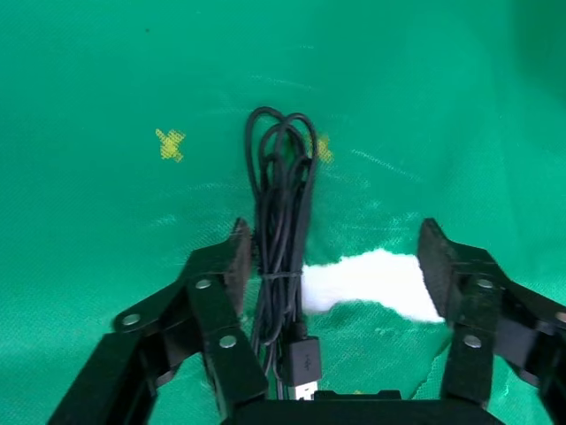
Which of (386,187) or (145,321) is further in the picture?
(386,187)

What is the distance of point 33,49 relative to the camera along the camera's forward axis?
0.18 m

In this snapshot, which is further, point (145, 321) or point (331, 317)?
point (331, 317)

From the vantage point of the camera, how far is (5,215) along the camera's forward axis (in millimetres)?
176

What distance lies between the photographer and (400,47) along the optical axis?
0.19 m

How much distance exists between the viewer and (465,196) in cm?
19.2

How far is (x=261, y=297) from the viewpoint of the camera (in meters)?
0.18

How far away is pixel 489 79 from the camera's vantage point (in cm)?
19.5

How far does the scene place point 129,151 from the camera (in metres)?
0.18

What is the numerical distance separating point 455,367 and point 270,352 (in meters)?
0.11

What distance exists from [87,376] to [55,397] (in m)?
0.12

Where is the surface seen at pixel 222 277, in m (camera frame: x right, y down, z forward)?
(-0.018, 0.020, 0.118)

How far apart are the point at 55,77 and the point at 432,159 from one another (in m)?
0.18

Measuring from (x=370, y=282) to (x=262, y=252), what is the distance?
0.06m

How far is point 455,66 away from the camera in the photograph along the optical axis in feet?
0.64

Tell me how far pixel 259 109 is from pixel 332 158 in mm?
42

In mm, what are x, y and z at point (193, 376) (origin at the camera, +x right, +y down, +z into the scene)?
(-41, 75, 179)

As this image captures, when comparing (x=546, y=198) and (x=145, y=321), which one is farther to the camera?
(x=546, y=198)

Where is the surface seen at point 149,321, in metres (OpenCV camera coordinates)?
(-0.034, 0.028, 0.100)

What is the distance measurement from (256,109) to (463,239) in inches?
4.80

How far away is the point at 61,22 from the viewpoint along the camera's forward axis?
182mm
